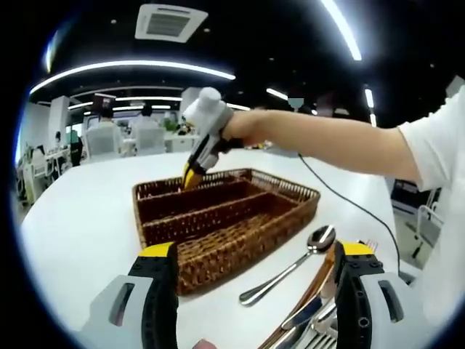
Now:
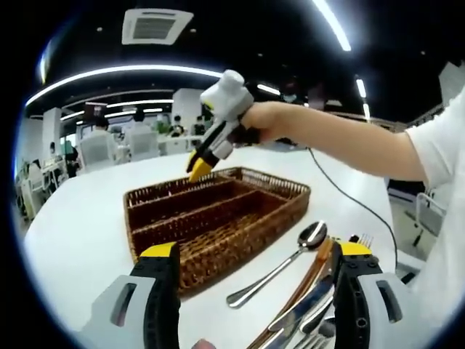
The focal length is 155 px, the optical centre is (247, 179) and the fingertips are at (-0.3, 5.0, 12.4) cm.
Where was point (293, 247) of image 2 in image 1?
[303, 249]
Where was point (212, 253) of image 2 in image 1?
[229, 250]
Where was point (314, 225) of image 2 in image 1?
[323, 229]
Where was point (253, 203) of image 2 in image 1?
[265, 204]
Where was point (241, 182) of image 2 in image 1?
[252, 183]
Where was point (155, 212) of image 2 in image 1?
[165, 207]
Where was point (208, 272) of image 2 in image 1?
[222, 269]
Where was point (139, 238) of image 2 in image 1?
[149, 232]
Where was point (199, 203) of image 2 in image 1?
[211, 200]
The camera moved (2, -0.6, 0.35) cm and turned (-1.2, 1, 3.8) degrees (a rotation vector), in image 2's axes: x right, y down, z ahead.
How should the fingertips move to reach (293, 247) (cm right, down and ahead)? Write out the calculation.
Match in image 1: (303, 249)
Lens distortion: too large to triangulate
Depth ≈ 21.6 cm
Right of the camera ≈ 7.0 cm
Down from the camera ≈ 10.6 cm
From the fingertips = (right, down, depth) - fingertips = (7.0, 10.6, 21.6) - (-0.3, 5.0, 12.4) = (7.3, 5.6, 9.2) cm
Between the fingers? no
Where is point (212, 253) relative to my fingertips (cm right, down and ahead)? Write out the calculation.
Match in image 1: (229, 250)
Lens distortion: too large to triangulate
Depth ≈ 15.0 cm
Right of the camera ≈ -3.8 cm
Down from the camera ≈ 8.0 cm
From the fingertips = (right, down, depth) - fingertips = (-3.8, 8.0, 15.0) - (-0.3, 5.0, 12.4) = (-3.5, 3.0, 2.6) cm
Between the fingers? no
